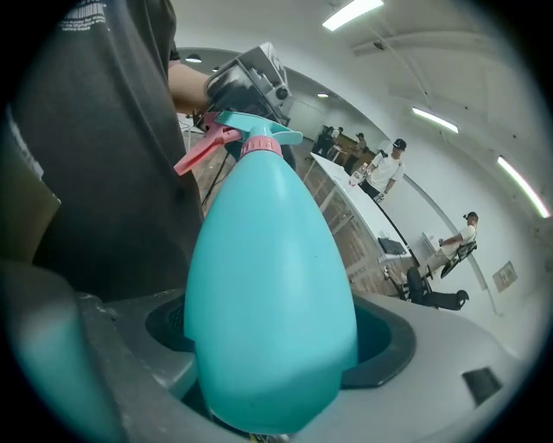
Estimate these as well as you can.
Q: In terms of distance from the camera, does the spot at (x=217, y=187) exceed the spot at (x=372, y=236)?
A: yes
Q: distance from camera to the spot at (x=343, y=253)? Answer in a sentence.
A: The spot at (x=343, y=253) is at a depth of 1.90 m.
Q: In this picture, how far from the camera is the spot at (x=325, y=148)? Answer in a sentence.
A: The spot at (x=325, y=148) has a depth from the camera of 3.95 m.
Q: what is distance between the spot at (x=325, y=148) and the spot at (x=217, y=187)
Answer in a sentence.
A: Measured in 3D, the distance from the spot at (x=325, y=148) to the spot at (x=217, y=187) is 3.87 m.
